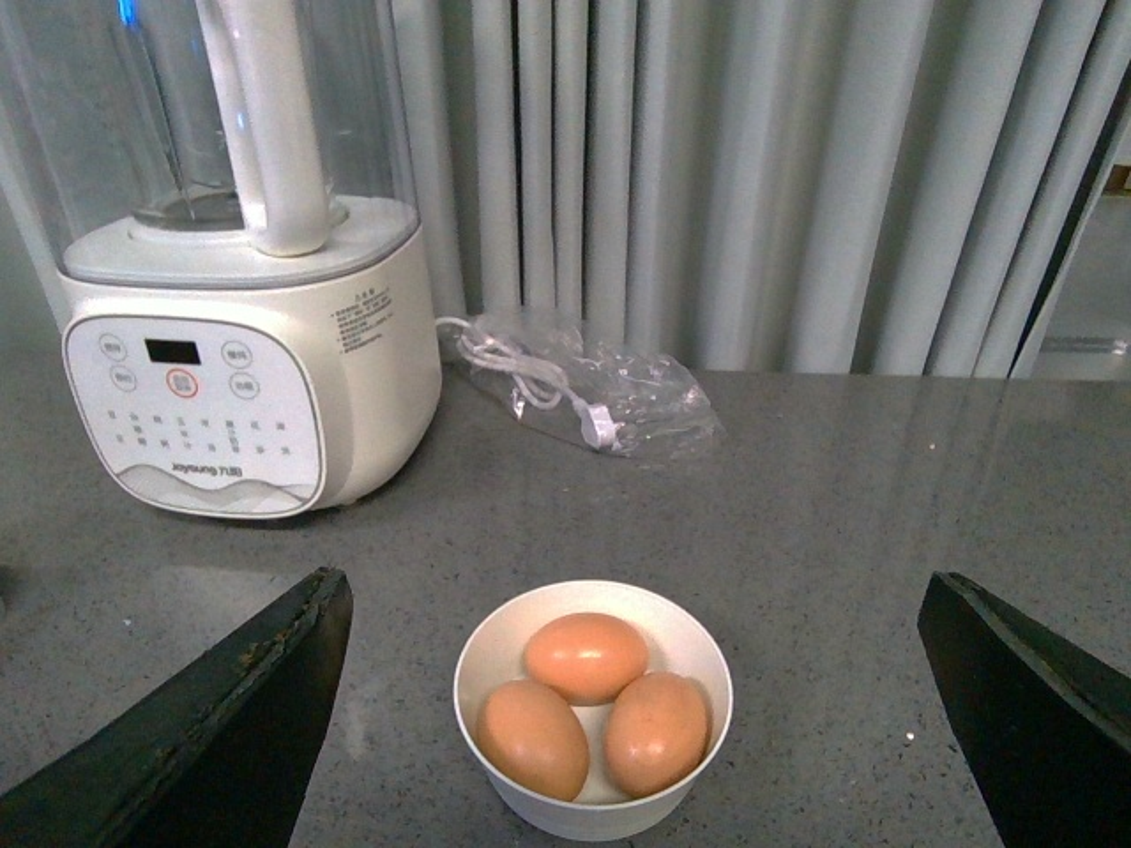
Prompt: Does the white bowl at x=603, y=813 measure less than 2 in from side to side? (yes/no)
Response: No

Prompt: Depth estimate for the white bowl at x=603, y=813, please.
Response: I'd estimate 25.7 cm.

